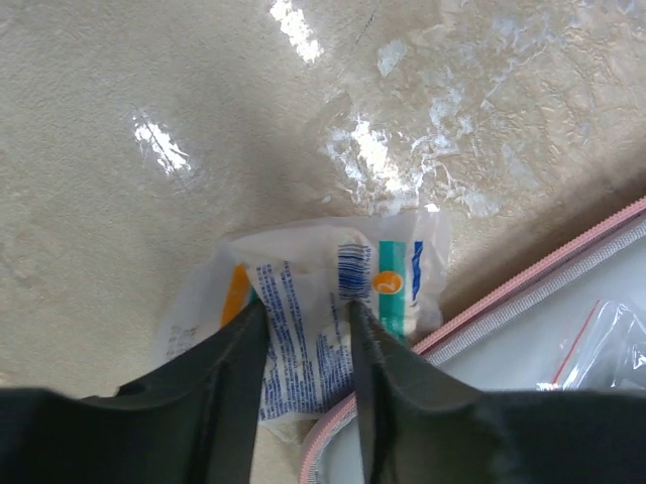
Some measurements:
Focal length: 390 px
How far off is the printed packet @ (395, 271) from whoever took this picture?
about 14.9 cm
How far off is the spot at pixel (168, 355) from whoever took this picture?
about 15.5 cm
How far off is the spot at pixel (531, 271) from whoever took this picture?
about 14.3 cm
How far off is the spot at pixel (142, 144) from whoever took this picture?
about 12.9 cm
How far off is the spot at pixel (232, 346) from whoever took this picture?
about 9.6 cm
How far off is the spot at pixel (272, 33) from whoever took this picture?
about 12.2 cm
